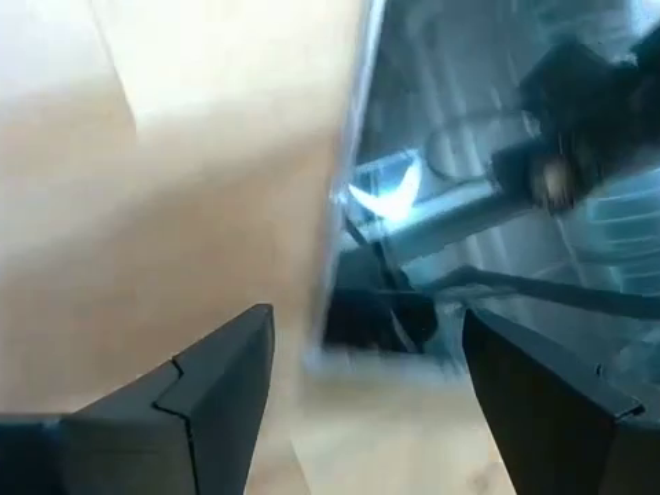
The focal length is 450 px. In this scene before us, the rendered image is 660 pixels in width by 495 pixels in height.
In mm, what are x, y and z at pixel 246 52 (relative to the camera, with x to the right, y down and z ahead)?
(-23, -53, 122)

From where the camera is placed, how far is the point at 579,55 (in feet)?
0.492

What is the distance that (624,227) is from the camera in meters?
0.156

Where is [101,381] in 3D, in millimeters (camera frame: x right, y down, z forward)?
(-59, 35, 115)

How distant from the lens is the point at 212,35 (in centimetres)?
11.9

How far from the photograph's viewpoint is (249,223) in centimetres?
12.4

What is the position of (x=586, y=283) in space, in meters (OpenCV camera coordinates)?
(0.088, 0.013, 0.151)

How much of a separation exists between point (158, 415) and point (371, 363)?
8.6 centimetres

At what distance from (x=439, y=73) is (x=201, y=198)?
0.266 ft

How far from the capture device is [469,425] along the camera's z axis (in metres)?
0.145

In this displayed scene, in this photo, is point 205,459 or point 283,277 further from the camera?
point 283,277

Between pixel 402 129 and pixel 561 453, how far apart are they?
0.095m

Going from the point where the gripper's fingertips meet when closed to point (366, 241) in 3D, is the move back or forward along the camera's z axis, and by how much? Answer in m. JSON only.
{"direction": "forward", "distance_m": 0.023}

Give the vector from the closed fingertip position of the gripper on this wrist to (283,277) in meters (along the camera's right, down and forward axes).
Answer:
(-0.025, -0.012, 0.017)

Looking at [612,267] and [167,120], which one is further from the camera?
[612,267]

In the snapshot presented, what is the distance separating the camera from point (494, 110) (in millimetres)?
142

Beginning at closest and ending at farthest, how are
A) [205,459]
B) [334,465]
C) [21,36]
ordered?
[205,459], [21,36], [334,465]

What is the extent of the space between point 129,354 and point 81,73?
0.072 metres

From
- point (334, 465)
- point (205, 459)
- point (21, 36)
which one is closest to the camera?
point (205, 459)

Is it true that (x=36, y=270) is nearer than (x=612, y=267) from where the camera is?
Yes

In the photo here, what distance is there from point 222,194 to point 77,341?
0.172ft

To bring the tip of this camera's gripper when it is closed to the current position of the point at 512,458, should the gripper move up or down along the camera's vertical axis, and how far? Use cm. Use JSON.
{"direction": "down", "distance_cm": 2.0}

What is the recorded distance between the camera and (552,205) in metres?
0.147

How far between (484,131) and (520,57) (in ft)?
0.093

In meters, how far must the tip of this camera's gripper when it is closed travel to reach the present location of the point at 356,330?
0.025

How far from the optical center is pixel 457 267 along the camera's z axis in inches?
5.45

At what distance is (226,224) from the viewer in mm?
122
